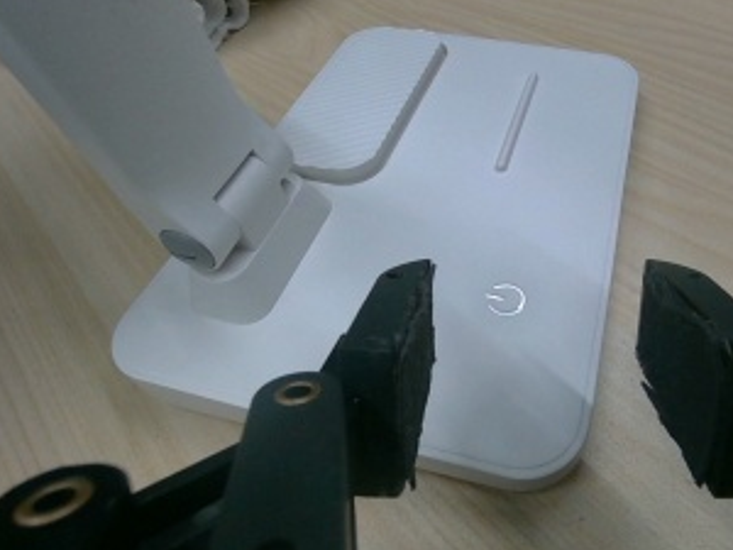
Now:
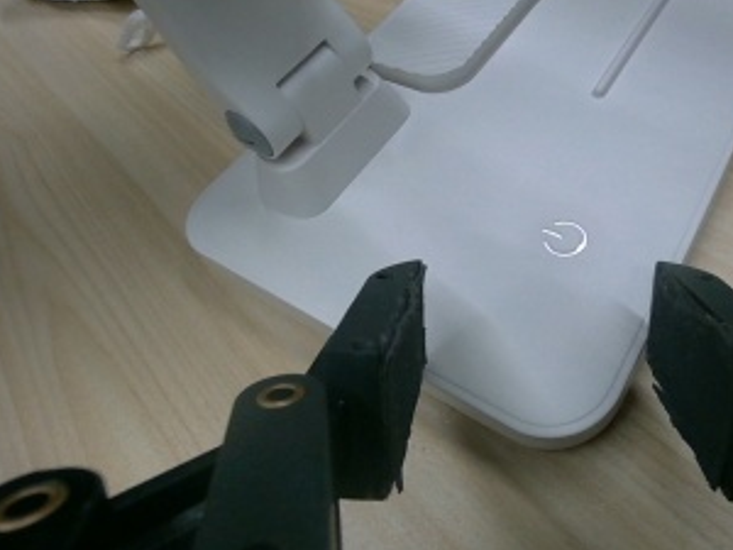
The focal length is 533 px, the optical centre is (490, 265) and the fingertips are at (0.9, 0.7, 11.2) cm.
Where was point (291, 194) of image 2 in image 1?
[233, 301]
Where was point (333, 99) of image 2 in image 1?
[266, 203]
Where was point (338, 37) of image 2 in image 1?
[263, 147]
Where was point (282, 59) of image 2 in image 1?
[216, 173]
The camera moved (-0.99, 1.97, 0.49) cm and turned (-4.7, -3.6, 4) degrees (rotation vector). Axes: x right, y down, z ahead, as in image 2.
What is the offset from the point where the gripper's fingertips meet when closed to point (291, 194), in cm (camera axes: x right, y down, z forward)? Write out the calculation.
In image 1: (233, 301)
Lens distortion: small
Without the rotation = (233, 301) rotated by (4.7, 3.6, -4) degrees = (275, 273)
Disparity in y = 273 - 194 = 79 px
Pixels from centre = 273 - 265 = 8 px
Depth = (focal length · move down - pixels from centre · move ahead) / disparity = (533 · 1.97 - 8 · 0.49) / 79 = (1050.01 - 3.92) / 79 = 1046.09 / 79 = 13.2 cm
Right of the camera = (x - centre x) · depth / focal length = (291 - 490) · 13.2 / 533 = -4.9 cm
Down from the camera = (y - centre y) · depth / focal length = (194 - 265) · 13.2 / 533 = -1.8 cm
From the fingertips = (right, down, depth) - fingertips = (-4.9, -1.8, 13.2) - (0.9, 0.7, 11.2) = (-5.8, -2.5, 2.0) cm
Would closing now pinch that exact spot? no
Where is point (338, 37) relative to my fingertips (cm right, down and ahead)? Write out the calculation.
In image 1: (263, 147)
Lens distortion: small
Without the rotation = (263, 147) rotated by (4.7, 3.6, -4) degrees = (288, 119)
Disparity in y = 119 - 37 = 82 px
Pixels from centre = 119 - 265 = -146 px
Depth = (focal length · move down - pixels from centre · move ahead) / disparity = (533 · 1.97 - (-146) · 0.49) / 82 = (1050.01 - (-71.54)) / 82 = 1121.55 / 82 = 13.7 cm
Right of the camera = (x - centre x) · depth / focal length = (338 - 490) · 13.7 / 533 = -3.9 cm
Down from the camera = (y - centre y) · depth / focal length = (37 - 265) · 13.7 / 533 = -5.9 cm
From the fingertips = (right, down, depth) - fingertips = (-3.9, -5.9, 13.7) - (0.9, 0.7, 11.2) = (-4.8, -6.6, 2.5) cm
Would closing now pinch that exact spot? no
